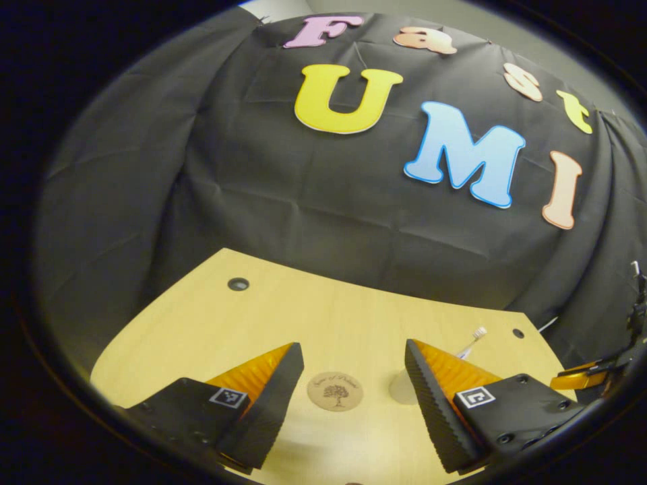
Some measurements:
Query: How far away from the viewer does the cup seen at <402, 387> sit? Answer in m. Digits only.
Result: 0.270
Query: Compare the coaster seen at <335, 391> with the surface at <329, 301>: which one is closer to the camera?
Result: coaster seen at <335, 391>
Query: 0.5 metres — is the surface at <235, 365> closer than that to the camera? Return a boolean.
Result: true
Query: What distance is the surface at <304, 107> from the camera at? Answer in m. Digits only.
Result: 0.655
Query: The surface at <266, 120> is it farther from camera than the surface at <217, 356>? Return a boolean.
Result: true
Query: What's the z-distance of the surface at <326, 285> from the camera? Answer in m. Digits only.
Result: 0.635
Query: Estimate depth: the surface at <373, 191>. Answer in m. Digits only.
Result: 0.677
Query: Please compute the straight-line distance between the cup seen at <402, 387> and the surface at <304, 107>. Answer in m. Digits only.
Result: 0.960
